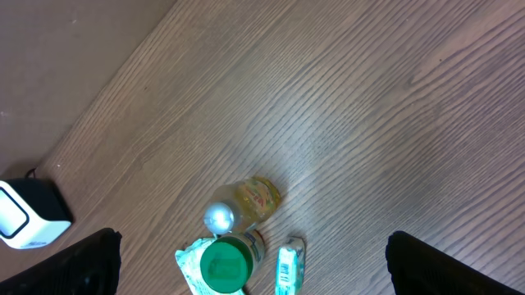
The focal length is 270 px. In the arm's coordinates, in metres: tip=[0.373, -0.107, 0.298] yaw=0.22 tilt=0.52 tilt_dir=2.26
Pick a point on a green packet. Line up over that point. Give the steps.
Green packet: pixel (290, 258)
Spot straight below the gripper: (313, 177)
Gap right in the image: about -0.026 m
Gap up in the image: about -0.102 m
Image right, in the arm's axes = (cos(yaw), sin(yaw)) = (cos(0.22), sin(0.22)) = (0.976, 0.218)
Image up, in the arm's axes = (-sin(yaw), cos(yaw)) = (-0.218, 0.976)
Move = gap right * image right + gap up * image up = -0.026 * (0.976, 0.218) + (-0.102) * (-0.218, 0.976) = (-0.003, -0.105) m
New position = tip + move = (0.373, -0.107) + (-0.003, -0.105) = (0.370, -0.212) m
Length of the move = sqrt((-0.003)^2 + (-0.105)^2) = 0.105 m
Lined up before moving (within 0.02 m)? 0.105 >= 0.02, so no
